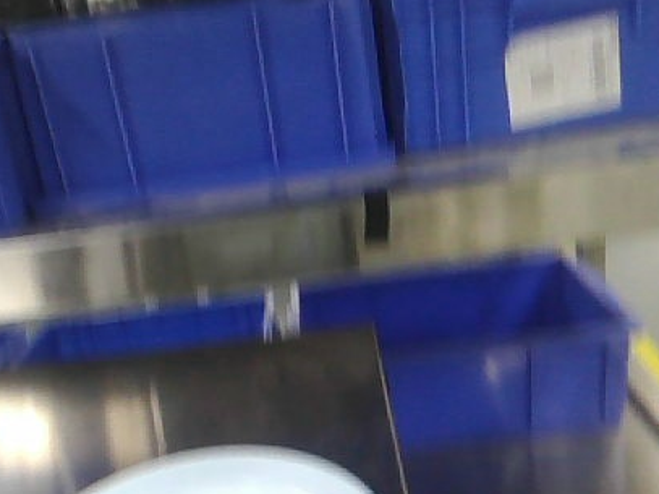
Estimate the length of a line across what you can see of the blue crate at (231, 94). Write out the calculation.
Actual size ≈ 32.6 cm
Edges: (29, 124), (377, 74)
Size in the image = √((377 − 29)² + (124 − 74)²) = 352 px
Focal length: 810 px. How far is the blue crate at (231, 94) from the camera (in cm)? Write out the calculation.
Distance from the camera = focal length × actual size ÷ size in the image = 810 × 32.6 ÷ 352 = 75.0 cm
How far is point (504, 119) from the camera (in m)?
0.743
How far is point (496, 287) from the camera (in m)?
1.315
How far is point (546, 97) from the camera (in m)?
0.736
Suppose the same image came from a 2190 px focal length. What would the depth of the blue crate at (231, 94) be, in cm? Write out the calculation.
Distance from the camera = focal length × actual size ÷ size in the image = 2190 × 32.6 ÷ 352 = 202.8 cm
